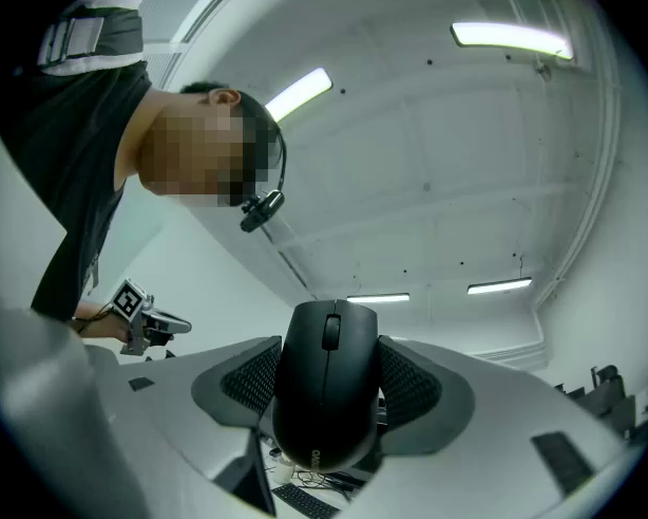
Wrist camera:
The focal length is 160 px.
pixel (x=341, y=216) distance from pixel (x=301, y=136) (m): 1.35
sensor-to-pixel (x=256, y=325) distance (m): 2.59
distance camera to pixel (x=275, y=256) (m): 3.39
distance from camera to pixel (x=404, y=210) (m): 2.03
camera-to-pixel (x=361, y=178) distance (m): 2.06
